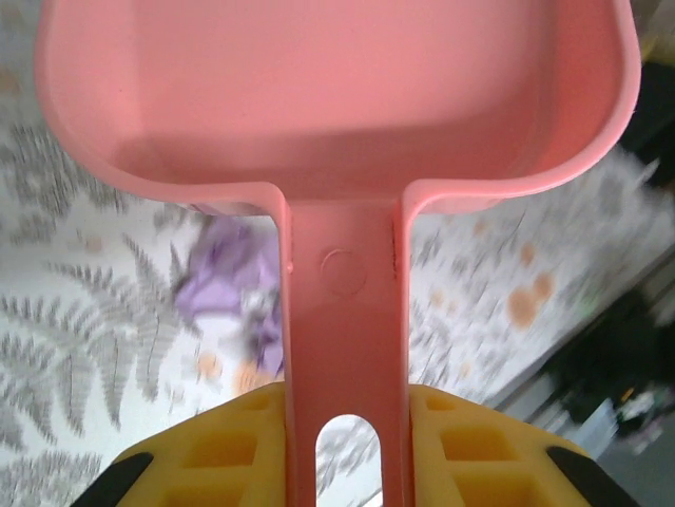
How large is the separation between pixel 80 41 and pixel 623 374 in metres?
0.509

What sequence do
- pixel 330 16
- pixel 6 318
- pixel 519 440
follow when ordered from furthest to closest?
pixel 6 318 > pixel 330 16 > pixel 519 440

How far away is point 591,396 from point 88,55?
0.499 metres

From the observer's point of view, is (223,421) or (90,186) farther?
(90,186)

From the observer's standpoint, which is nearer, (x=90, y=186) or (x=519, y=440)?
(x=519, y=440)

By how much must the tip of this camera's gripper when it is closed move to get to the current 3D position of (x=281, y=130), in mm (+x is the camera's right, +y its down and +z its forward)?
(-19, -69, 23)

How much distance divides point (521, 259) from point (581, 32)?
33.7 cm

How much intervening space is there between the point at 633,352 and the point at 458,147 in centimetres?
41.2

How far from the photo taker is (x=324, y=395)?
3.16 inches

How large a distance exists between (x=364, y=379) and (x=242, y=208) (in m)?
0.042

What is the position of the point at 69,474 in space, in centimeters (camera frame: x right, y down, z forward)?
(-14.9, 12.1, 22.2)

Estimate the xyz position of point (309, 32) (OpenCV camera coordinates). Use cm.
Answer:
(-0.9, -6.2, 11.4)

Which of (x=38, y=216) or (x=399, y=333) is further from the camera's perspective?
(x=38, y=216)

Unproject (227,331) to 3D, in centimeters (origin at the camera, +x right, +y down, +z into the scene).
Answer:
(-7.5, 5.1, 27.2)

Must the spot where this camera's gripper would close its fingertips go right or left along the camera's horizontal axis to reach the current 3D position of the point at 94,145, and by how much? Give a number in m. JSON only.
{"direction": "left", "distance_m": 0.059}

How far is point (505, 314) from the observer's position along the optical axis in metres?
0.391

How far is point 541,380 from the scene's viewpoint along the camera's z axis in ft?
1.316

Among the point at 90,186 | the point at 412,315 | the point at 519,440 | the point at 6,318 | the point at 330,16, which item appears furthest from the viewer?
the point at 412,315

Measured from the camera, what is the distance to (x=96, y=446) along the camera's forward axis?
230mm

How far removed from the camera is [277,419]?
7.7cm

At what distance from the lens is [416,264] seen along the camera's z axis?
0.350 metres

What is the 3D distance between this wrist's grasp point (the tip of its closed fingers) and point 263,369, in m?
0.198

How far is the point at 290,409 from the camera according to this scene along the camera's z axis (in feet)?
0.248

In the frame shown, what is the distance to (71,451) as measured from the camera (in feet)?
0.736

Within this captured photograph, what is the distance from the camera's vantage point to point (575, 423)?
0.414 m

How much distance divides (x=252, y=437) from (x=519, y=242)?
0.398m

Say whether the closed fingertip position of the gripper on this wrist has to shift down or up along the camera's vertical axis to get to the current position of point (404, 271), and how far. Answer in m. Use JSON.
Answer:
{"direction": "up", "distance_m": 0.031}
